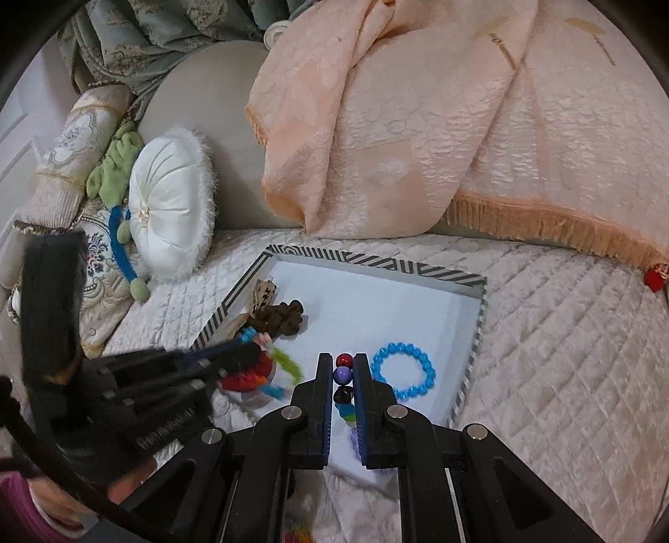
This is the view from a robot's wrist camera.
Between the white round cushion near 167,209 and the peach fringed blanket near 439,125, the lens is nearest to the peach fringed blanket.
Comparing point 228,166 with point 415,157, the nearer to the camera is point 415,157.
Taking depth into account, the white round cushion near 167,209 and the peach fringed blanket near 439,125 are 511 mm apart.
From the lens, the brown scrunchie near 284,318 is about 314 mm away.
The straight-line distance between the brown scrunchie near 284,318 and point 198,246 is 302 mm.
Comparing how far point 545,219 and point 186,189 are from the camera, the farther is point 186,189.
